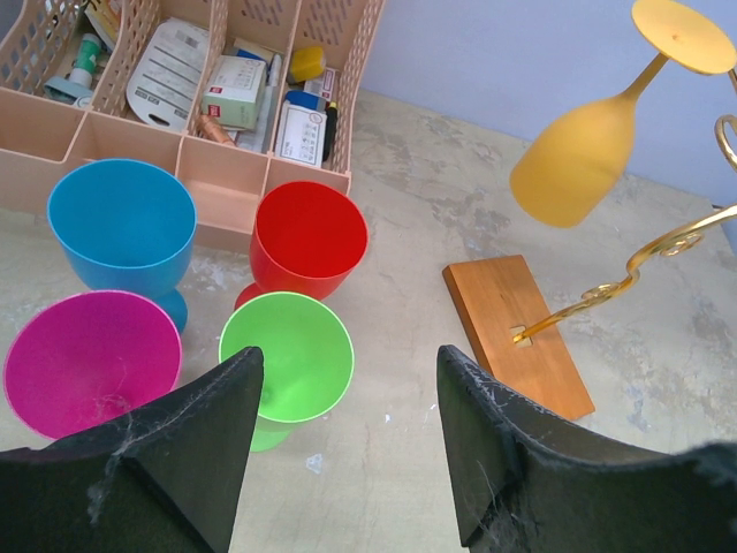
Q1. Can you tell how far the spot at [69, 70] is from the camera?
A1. Around 48.4 centimetres

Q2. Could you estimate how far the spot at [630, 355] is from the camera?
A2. Around 61.0 centimetres

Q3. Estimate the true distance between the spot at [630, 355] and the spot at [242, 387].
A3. Around 62.7 centimetres

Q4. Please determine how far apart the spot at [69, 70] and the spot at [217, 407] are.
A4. Around 54.8 centimetres

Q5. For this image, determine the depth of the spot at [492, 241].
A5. Around 61.3 centimetres

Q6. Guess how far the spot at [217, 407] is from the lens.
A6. Around 10.2 centimetres

